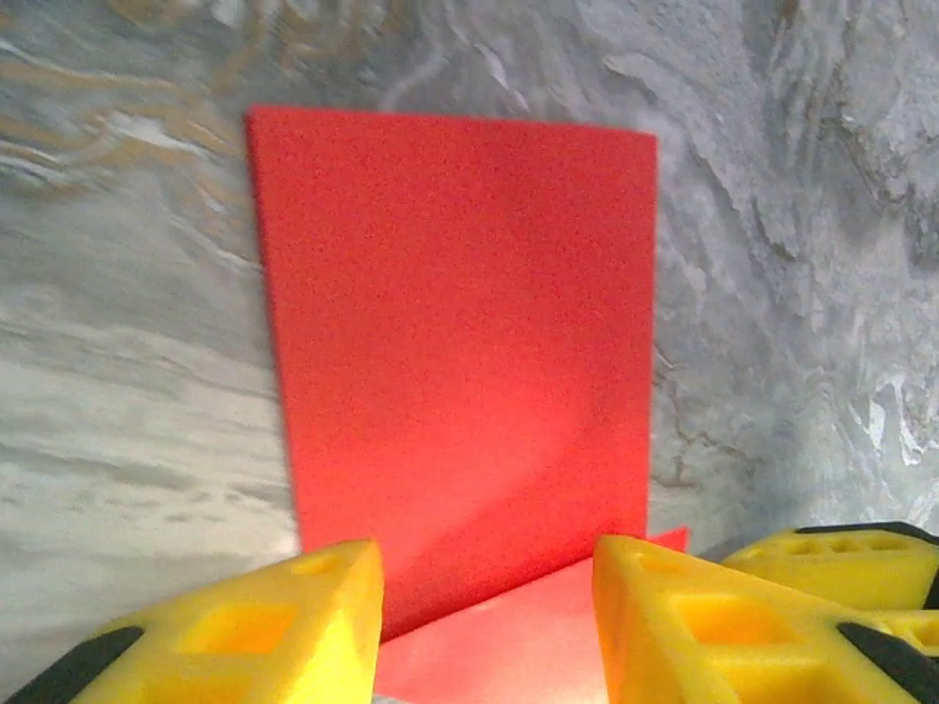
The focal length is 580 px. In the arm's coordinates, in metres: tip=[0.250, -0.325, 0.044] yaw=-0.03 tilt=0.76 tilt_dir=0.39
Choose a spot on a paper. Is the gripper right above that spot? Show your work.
Paper: pixel (457, 324)
Spot straight below the gripper: (393, 513)
Error right in the image ≈ 0.016 m
Error up in the image ≈ 0.036 m
Image right, in the arm's axes = (cos(yaw), sin(yaw)) = (cos(-0.03), sin(-0.03)) = (1.000, -0.030)
Image up, in the arm's axes = (-sin(yaw), cos(yaw)) = (0.030, 1.000)
Move = error right · image right + error up · image up = 0.016 · (1.000, -0.030) + 0.036 · (0.030, 1.000) = (0.017, 0.036) m
New position = tip + move = (0.250, -0.325) + (0.017, 0.036) = (0.267, -0.289) m
Length of the move = √(0.017² + 0.036²) = 0.040 m
Lined up (within 0.02 m)? 0.040 ≥ 0.02, so no
